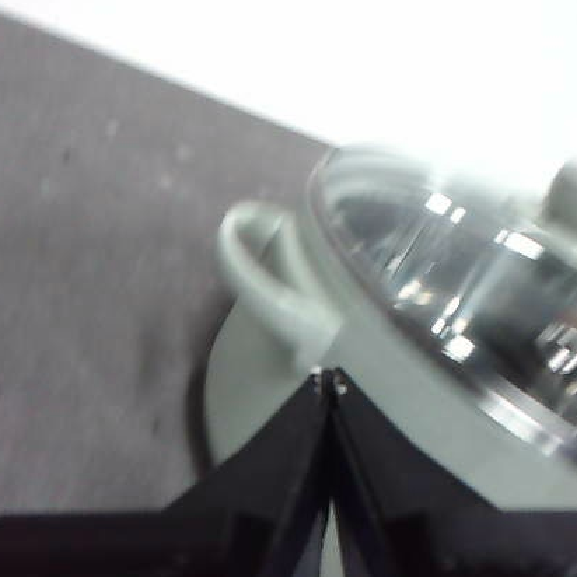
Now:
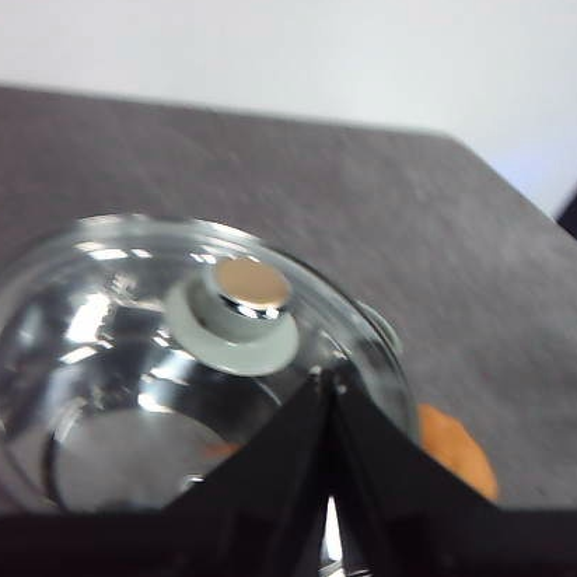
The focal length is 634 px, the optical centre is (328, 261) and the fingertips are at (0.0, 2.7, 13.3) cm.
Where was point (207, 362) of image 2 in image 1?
[555, 254]
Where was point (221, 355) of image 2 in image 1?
[573, 248]
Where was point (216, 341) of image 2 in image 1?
[571, 236]
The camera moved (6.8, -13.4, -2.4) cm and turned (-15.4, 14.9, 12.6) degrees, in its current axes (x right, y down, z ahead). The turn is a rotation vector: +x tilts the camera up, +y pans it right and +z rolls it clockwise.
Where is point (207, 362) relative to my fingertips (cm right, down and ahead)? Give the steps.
In image 1: (555, 254)
Lens distortion: small
Without the rotation = (555, 254) rotated by (15.4, -14.9, -12.6) degrees = (362, 53)
Disparity in y = 53 - 362 = -309 px
Pixels from centre = 53 - 261 = -208 px
Depth = (focal length * move down - pixels from centre * move ahead) / disparity = (634 * (-13.4) - (-208) * (-2.4)) / (-309) = (-8495.6 - 499.2) / (-309) = -8994.8 / (-309) = 29.1 cm
Right of the camera = (x - centre x) * depth / focal length = (207 - 328) * 29.1 / 634 = -5.6 cm
Down from the camera = (y - centre y) * depth / focal length = (362 - 261) * 29.1 / 634 = 4.6 cm
Offset = (right, down, depth) - fingertips = (-5.6, 4.6, 29.1) - (0.0, 2.7, 13.3) = (-5.6, 1.9, 15.8) cm
Would the fingertips close on that exact spot? no
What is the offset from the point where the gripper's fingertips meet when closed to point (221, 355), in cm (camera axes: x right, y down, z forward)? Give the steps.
In image 1: (573, 248)
Lens distortion: small
Without the rotation = (573, 248) rotated by (15.4, -14.9, -12.6) degrees = (378, 43)
Disparity in y = 43 - 355 = -312 px
Pixels from centre = 43 - 261 = -218 px
Depth = (focal length * move down - pixels from centre * move ahead) / disparity = (634 * (-13.4) - (-218) * (-2.4)) / (-312) = (-8495.6 - 523.2) / (-312) = -9018.8 / (-312) = 28.9 cm
Right of the camera = (x - centre x) * depth / focal length = (221 - 328) * 28.9 / 634 = -4.9 cm
Down from the camera = (y - centre y) * depth / focal length = (355 - 261) * 28.9 / 634 = 4.3 cm
Offset = (right, down, depth) - fingertips = (-4.9, 4.3, 28.9) - (0.0, 2.7, 13.3) = (-4.9, 1.6, 15.6) cm
Would the fingertips close on that exact spot? no
